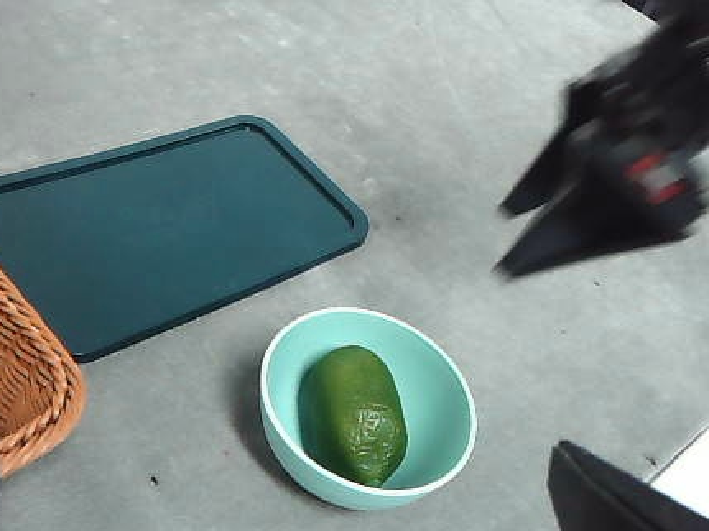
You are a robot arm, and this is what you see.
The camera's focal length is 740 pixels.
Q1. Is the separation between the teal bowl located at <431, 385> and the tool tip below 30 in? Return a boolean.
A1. true

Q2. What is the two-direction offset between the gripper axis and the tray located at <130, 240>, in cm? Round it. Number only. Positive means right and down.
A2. (-10, 8)

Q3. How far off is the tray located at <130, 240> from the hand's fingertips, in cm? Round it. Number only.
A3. 41

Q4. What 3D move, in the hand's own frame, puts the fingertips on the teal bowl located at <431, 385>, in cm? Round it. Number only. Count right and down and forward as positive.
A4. (9, 14, 28)

